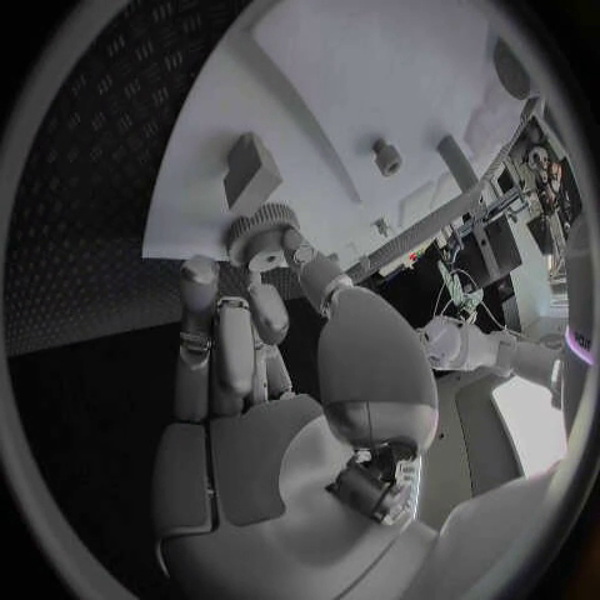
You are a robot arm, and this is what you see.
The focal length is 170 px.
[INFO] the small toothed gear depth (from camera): 11.0 cm.
